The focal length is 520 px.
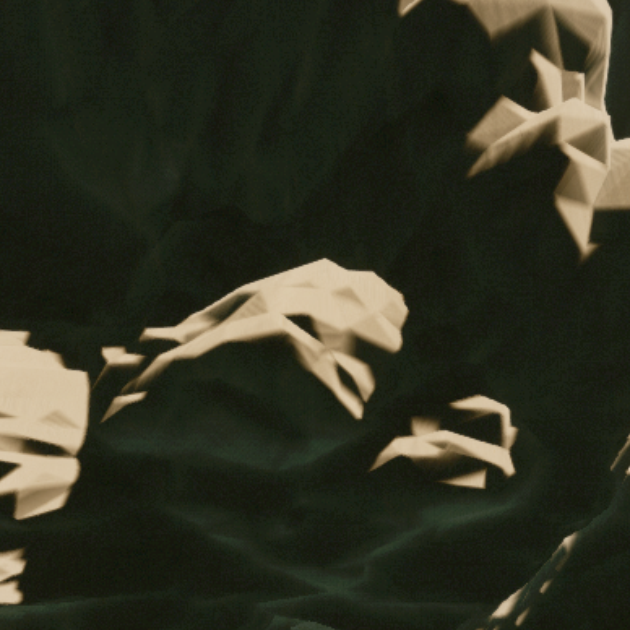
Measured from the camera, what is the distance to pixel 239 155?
15365 millimetres

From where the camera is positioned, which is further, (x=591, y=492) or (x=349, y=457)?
(x=591, y=492)

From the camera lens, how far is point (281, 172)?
15.3 meters

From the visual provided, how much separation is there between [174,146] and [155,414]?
8082mm

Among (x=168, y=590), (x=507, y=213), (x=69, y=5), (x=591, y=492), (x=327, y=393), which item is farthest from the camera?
(x=69, y=5)

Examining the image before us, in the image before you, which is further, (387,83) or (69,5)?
(69,5)

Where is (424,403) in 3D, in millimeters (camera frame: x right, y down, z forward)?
(2538, 2070, 11612)

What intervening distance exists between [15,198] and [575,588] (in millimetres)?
18670

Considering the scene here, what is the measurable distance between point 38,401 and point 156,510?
13.5 feet

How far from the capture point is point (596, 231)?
11.7 metres

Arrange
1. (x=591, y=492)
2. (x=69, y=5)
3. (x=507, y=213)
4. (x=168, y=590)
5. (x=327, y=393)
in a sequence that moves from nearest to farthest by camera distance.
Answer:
(x=327, y=393), (x=507, y=213), (x=591, y=492), (x=168, y=590), (x=69, y=5)

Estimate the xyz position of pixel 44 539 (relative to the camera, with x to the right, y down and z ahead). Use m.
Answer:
(-6.26, 5.28, 12.04)

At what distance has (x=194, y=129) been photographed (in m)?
15.7

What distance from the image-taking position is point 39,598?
1159 cm

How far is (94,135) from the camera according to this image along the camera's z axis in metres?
17.0

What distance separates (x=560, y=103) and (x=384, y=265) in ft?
18.5

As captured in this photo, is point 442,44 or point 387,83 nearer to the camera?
point 442,44

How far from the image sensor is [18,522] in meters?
11.7

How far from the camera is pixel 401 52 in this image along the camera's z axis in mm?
13172

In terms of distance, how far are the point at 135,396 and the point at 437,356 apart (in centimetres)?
679

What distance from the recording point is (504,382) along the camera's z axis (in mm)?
12735

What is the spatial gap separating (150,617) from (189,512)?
284 centimetres

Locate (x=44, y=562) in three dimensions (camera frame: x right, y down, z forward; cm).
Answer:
(-630, 584, 1203)
